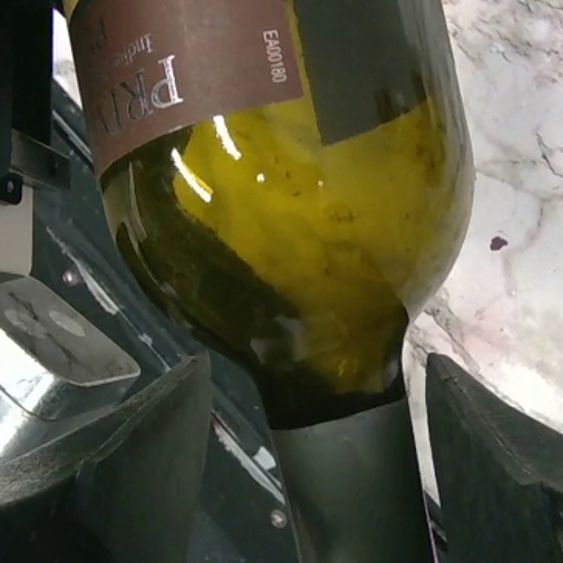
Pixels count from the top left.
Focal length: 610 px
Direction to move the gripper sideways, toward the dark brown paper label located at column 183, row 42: left.
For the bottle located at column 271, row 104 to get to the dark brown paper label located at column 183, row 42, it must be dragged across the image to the left.
